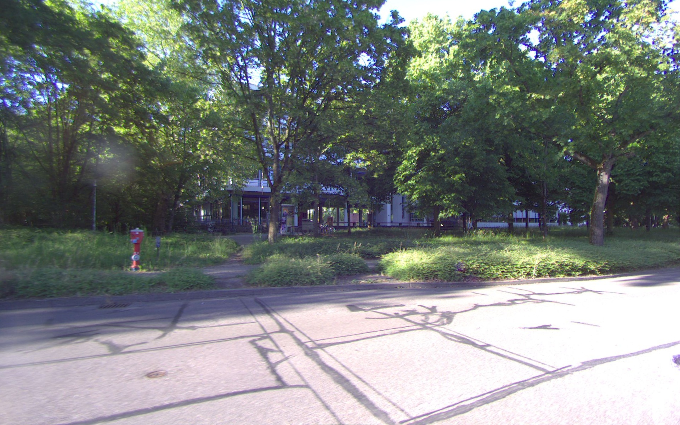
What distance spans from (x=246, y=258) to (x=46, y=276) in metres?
6.10

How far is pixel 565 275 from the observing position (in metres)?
10.4

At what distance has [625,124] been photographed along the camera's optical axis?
13.5 meters

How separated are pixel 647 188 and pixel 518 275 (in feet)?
77.8

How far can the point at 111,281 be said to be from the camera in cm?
792

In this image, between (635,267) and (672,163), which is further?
(672,163)

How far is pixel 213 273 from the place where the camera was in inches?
414

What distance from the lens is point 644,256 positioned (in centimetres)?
1230

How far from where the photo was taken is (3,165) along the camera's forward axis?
18299 millimetres

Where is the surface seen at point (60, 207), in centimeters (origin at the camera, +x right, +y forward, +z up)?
(-1760, 2171, 44)

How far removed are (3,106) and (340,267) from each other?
17.8 meters

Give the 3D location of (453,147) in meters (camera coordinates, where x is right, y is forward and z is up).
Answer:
(6.68, 21.08, 3.94)

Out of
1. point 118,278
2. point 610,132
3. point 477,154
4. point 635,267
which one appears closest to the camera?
point 118,278

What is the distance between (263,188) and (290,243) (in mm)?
32334

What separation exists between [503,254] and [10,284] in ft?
40.0

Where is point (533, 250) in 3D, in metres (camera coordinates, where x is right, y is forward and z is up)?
(5.99, 10.95, -1.06)

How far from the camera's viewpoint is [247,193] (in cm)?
4517

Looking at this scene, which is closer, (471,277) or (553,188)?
(471,277)

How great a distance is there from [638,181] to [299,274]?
90.7 ft

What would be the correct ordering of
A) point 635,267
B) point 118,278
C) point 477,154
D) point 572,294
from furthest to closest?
point 477,154 → point 635,267 → point 118,278 → point 572,294

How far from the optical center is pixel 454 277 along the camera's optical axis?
9.73m

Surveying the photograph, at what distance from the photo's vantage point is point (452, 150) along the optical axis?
68.9ft

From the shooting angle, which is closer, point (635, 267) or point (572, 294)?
point (572, 294)
